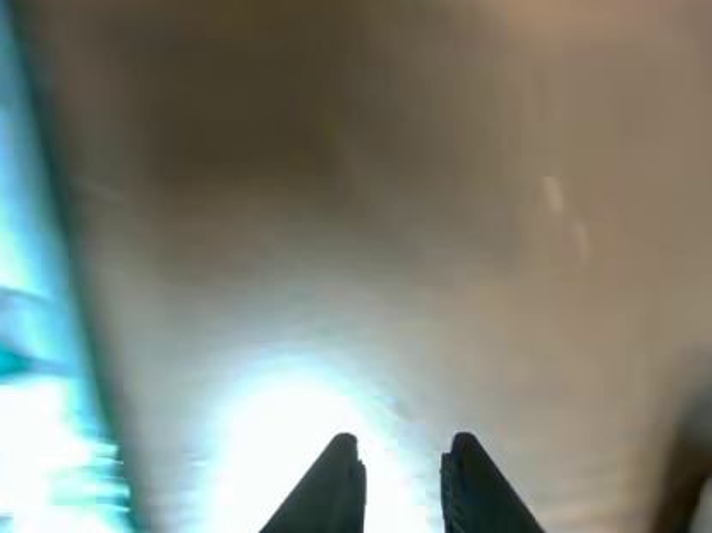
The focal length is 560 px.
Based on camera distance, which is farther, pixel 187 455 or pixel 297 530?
pixel 187 455

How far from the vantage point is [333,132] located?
16.1cm

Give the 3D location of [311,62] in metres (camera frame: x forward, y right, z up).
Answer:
(0.157, -0.012, 0.057)

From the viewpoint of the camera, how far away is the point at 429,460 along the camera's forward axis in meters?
0.178

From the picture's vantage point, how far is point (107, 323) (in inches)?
6.18

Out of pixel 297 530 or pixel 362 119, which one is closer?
pixel 297 530

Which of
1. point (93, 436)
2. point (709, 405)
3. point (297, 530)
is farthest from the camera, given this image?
point (709, 405)

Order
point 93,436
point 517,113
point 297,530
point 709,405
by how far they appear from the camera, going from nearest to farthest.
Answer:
point 297,530 → point 93,436 → point 517,113 → point 709,405

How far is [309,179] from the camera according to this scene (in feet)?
0.529

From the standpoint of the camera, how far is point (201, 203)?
0.516 feet

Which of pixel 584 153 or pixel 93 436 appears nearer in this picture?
pixel 93 436

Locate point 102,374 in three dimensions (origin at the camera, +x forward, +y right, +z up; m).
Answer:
(0.158, -0.069, -0.030)

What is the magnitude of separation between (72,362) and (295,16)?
0.108 m

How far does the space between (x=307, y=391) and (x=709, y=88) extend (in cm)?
16.7

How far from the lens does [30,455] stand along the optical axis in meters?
0.141

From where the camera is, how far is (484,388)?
179mm

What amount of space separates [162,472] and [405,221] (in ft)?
0.332

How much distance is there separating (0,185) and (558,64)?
15.6cm

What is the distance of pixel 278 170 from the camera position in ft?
0.523

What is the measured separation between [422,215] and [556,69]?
0.063 m

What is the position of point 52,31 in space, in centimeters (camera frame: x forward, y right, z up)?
(14.6, -7.6, 5.9)

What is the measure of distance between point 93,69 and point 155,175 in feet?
0.099

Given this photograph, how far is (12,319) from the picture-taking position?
0.451ft
